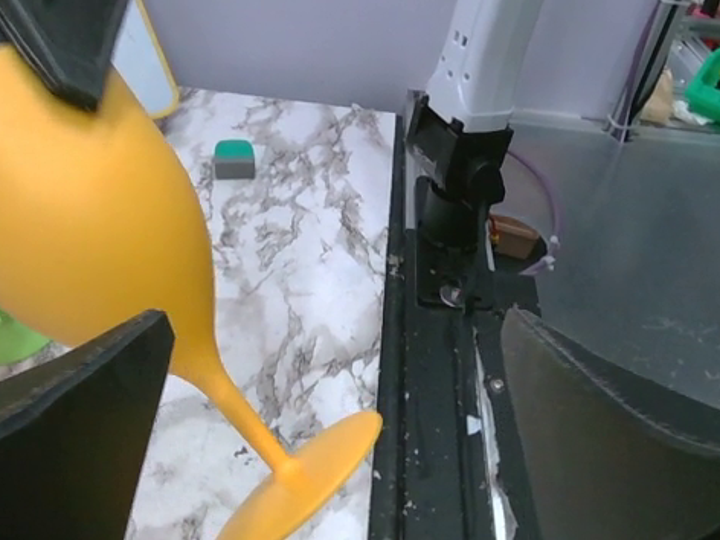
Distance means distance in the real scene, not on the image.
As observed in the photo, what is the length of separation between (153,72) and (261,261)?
0.282 metres

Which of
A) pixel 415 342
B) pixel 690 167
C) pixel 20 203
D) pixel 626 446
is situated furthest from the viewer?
pixel 690 167

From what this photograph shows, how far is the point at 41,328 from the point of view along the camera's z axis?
188 millimetres

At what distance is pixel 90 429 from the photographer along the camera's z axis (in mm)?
106

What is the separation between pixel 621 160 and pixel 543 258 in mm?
259

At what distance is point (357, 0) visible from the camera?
75.4 cm

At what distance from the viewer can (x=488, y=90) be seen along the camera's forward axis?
466 mm

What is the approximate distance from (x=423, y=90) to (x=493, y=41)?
40.6 cm

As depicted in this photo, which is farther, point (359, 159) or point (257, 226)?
point (359, 159)

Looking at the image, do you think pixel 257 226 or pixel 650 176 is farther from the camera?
pixel 650 176

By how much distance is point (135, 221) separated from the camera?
181 mm

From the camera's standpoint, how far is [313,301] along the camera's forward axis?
0.539m

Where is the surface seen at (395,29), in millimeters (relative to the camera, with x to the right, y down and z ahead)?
(47, -317, 777)

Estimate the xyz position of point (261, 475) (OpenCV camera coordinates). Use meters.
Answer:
(-0.068, 0.141, 0.416)

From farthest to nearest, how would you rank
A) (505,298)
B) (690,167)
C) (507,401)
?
(690,167), (505,298), (507,401)

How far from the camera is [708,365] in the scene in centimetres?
52.6

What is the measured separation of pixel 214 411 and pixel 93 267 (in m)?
0.292

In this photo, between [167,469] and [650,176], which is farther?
[650,176]

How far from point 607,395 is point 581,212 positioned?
2.069 feet

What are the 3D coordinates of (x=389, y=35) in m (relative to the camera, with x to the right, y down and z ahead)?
(0.040, -0.312, 0.784)

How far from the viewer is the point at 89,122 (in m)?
0.180

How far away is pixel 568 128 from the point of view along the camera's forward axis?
32.15 inches

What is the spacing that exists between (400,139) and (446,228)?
227 millimetres
